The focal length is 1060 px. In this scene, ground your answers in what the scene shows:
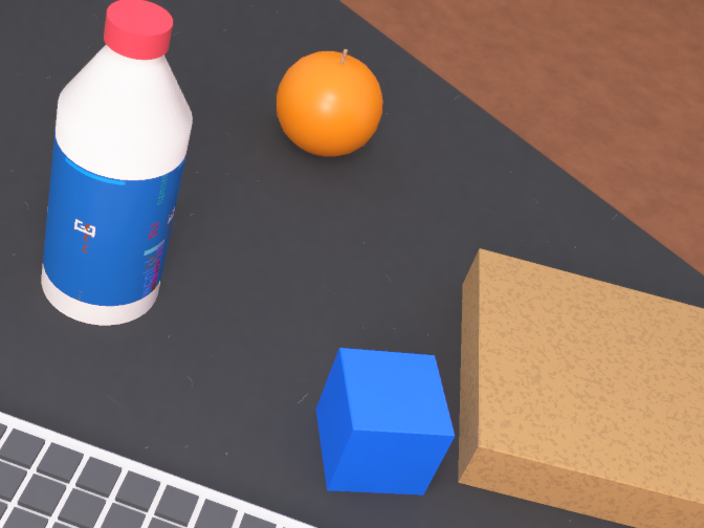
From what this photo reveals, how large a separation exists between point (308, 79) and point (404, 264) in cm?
13.6

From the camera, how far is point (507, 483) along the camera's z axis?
1.813 ft

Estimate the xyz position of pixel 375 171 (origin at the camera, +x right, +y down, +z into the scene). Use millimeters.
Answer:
(16, -64, 736)

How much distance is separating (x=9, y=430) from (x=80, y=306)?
0.090m

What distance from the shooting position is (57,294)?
563 millimetres

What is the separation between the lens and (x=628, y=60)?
2783 mm

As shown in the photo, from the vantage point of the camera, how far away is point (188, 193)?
66.7cm

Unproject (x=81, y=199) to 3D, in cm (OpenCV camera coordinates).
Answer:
(-13.2, -3.1, 51.4)

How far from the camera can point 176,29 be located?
0.800 metres

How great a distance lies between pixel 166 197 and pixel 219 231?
12.3 cm

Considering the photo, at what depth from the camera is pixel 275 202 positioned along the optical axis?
68.3 centimetres

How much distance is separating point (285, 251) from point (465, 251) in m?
0.124

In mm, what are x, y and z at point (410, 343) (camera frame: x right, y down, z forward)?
(34, 46, 623)

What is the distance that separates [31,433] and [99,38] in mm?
367

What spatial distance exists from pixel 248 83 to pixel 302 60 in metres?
0.079

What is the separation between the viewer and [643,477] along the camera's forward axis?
1.803 feet

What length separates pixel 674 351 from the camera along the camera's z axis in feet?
2.061

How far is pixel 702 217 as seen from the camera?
7.661 feet
